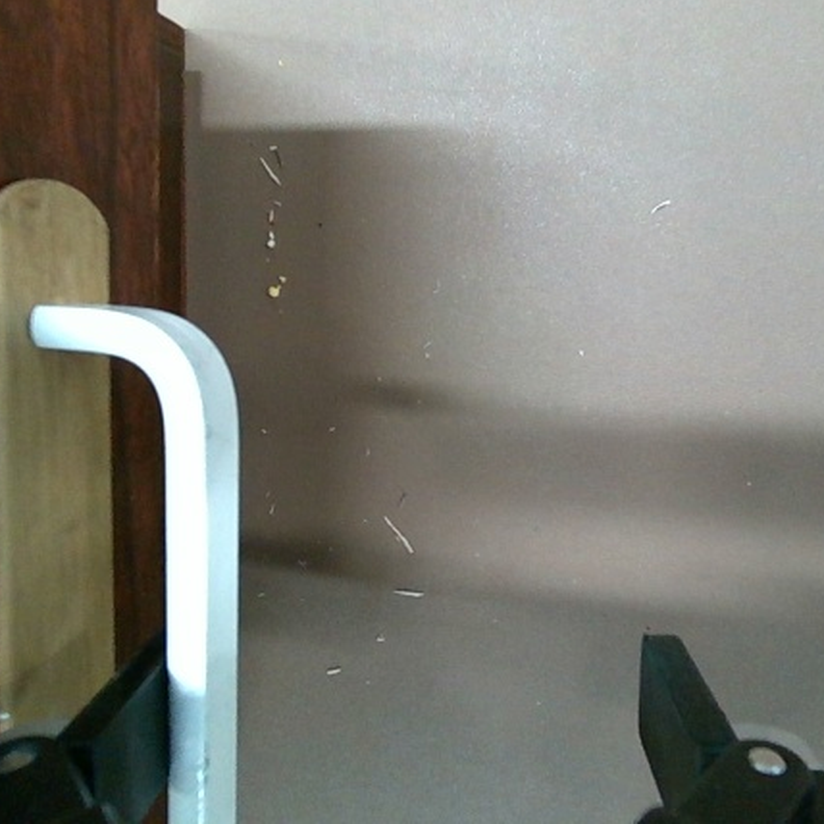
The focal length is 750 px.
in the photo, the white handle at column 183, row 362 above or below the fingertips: above
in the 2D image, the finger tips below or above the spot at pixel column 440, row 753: above
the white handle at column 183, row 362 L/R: left
